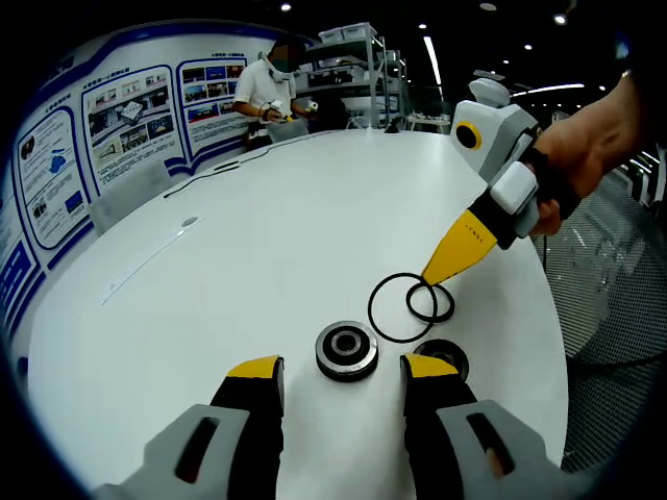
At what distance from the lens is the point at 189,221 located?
0.390 metres

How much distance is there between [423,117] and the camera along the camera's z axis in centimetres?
456.0

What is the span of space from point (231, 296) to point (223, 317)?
0.028 m

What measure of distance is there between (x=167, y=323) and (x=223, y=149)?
2.520m

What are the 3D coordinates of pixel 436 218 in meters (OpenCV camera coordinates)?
(0.145, -0.056, 0.305)

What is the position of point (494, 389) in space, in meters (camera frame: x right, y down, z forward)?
(0.114, 0.097, 0.109)

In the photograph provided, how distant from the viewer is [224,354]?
0.155 metres

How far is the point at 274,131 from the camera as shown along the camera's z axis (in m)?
1.297

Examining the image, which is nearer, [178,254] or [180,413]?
[180,413]

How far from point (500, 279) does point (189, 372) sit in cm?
31.9

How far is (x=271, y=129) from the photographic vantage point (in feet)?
4.219

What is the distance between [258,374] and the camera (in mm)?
88

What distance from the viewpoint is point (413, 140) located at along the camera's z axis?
0.951m

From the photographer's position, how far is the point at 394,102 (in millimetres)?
2938

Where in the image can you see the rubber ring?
[371,320]

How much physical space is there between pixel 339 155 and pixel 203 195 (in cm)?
44.6

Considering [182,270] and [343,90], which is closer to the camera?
[182,270]

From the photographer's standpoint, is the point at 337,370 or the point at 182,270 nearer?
the point at 337,370
